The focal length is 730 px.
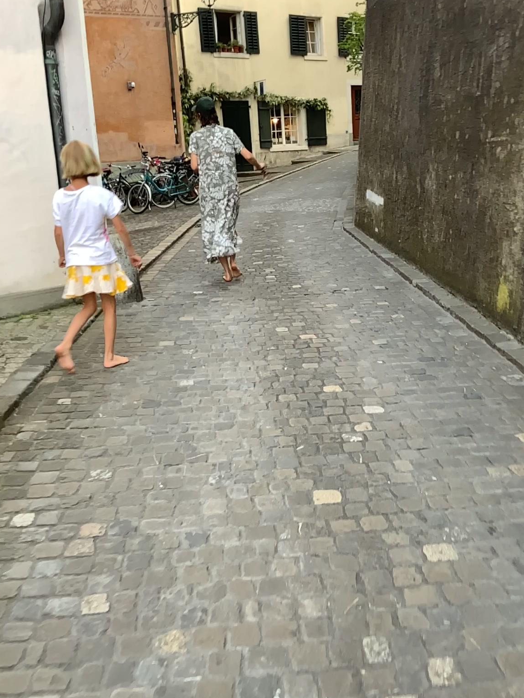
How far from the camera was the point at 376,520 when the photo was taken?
260 centimetres

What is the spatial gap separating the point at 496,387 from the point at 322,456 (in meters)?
1.22

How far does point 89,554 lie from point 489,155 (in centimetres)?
375

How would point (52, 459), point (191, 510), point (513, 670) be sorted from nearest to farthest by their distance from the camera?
point (513, 670), point (191, 510), point (52, 459)

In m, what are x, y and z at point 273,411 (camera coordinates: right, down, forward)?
(0.06, 0.31, 3.59)

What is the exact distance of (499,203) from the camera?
4.70 m

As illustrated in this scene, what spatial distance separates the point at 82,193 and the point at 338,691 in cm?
303

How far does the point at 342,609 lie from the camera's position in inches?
85.0

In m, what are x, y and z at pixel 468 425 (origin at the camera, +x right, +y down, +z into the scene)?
(0.96, 0.35, 3.37)

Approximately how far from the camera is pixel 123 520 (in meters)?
2.67

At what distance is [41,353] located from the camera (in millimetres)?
4441

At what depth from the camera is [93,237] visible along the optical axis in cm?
410

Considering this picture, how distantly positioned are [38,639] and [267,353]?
2.56 meters

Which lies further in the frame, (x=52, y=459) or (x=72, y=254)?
(x=72, y=254)

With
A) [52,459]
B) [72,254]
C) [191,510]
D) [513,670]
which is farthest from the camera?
[72,254]

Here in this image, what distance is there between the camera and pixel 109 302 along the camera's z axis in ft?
13.8

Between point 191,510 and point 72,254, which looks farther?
point 72,254

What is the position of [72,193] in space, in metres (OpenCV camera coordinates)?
(-1.05, -0.87, 4.06)

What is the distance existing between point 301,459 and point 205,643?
1.14 metres

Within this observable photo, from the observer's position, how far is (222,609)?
2183 mm

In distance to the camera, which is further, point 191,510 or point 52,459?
point 52,459

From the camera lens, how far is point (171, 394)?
3847 millimetres

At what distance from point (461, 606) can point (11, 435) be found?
2.16 metres
